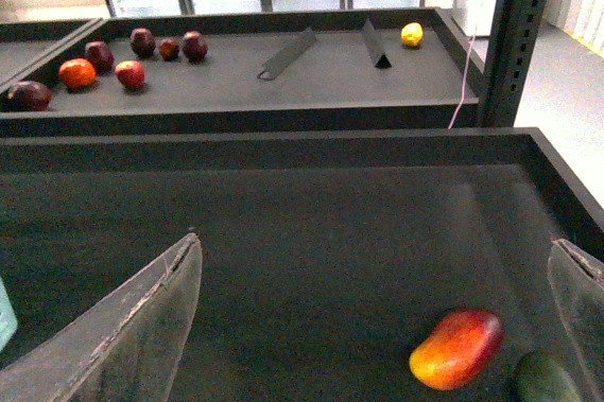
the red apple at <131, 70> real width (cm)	7.1
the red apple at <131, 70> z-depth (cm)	110.8
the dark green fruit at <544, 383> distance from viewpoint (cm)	42.2
